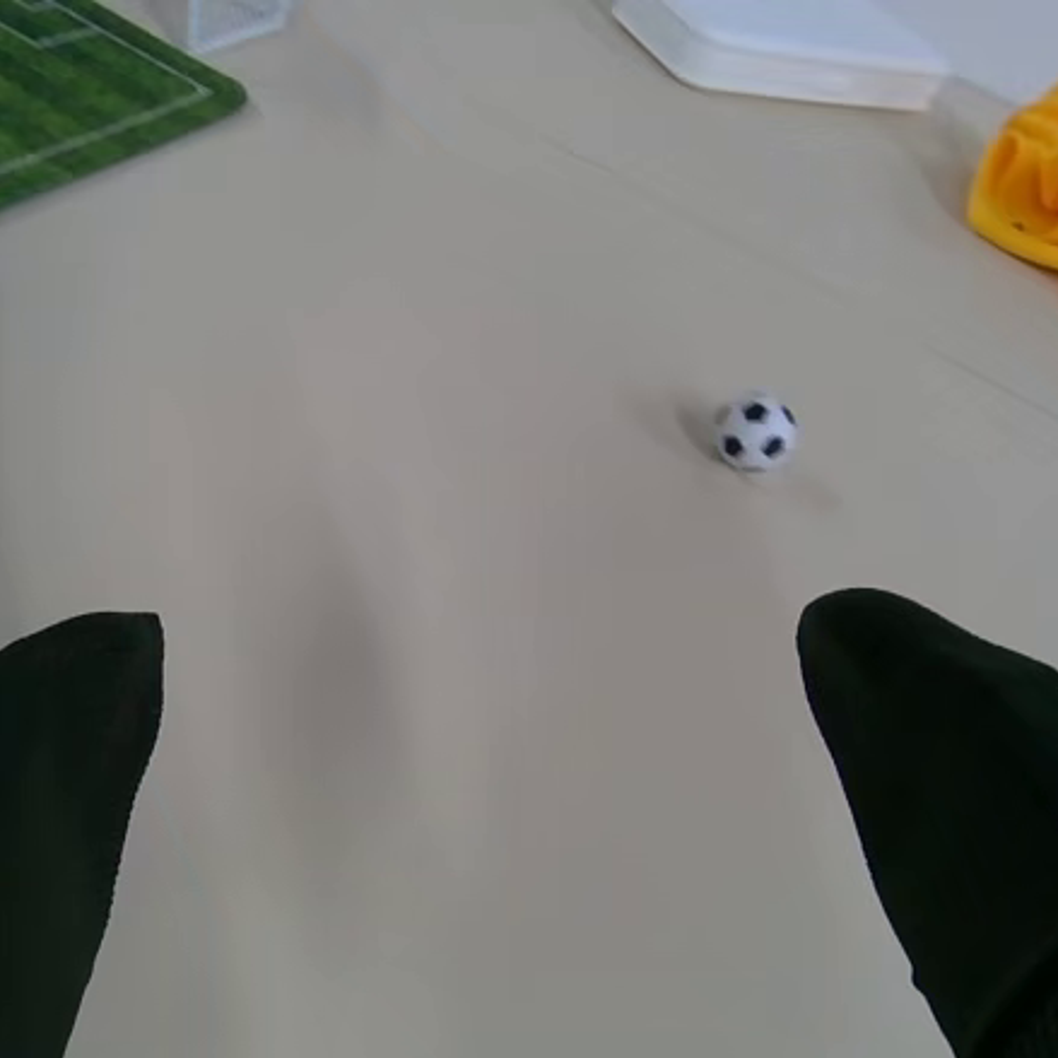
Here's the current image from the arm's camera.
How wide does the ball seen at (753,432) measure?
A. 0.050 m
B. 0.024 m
B. 0.024 m
